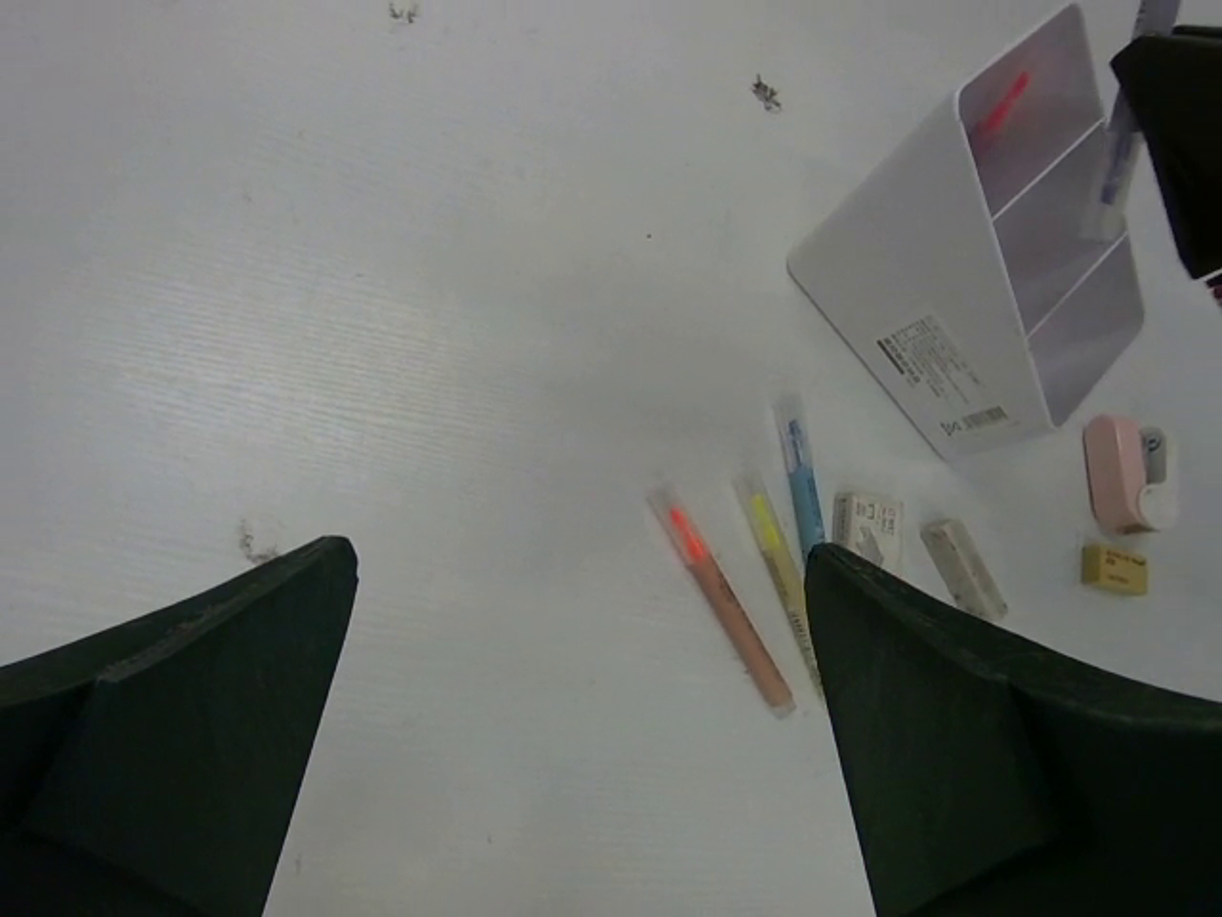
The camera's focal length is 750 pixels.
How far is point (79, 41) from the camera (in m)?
0.322
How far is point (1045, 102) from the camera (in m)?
0.332
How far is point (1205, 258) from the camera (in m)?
0.231
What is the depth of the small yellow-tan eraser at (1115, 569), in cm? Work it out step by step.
Physical size ~ 3.8 cm
Edge pixels: (1081, 569), (1148, 569)
Size in the image = 1148 - 1081 = 67 px
Distance = focal length * physical size / size in the image = 750 * 3.8 / 67 = 42.5 cm
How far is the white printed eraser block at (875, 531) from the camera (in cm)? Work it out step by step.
Physical size ~ 3.2 cm
Edge pixels: (834, 530), (901, 533)
Size in the image = sqrt((901 - 834)**2 + (533 - 530)**2) = 67 px
Distance = focal length * physical size / size in the image = 750 * 3.2 / 67 = 35.8 cm
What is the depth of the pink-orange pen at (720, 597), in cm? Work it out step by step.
Physical size ~ 11.9 cm
Edge pixels: (656, 489), (789, 713)
Size in the image = sqrt((789 - 656)**2 + (713 - 489)**2) = 261 px
Distance = focal length * physical size / size in the image = 750 * 11.9 / 261 = 34.2 cm
